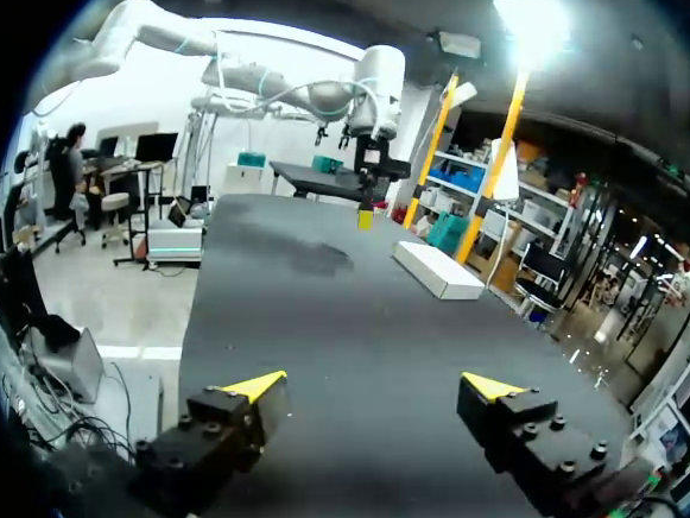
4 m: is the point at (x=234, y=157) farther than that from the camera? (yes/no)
No
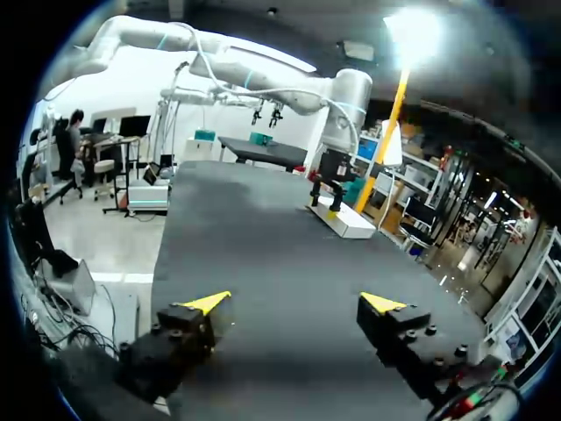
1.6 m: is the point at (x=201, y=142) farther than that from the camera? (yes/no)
Yes
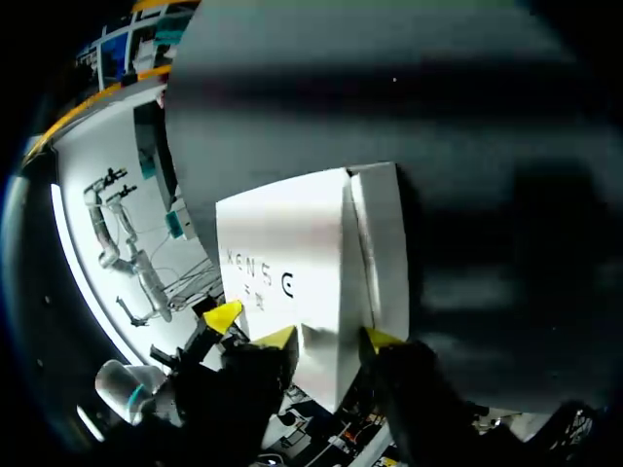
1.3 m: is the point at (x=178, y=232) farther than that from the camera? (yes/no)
Yes
